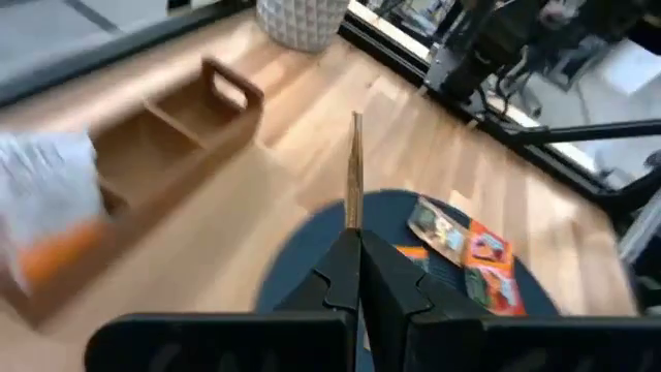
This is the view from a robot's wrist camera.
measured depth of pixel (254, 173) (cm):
34.4
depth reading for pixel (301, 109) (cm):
43.6
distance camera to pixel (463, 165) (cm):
51.1
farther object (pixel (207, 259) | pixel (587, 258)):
pixel (587, 258)
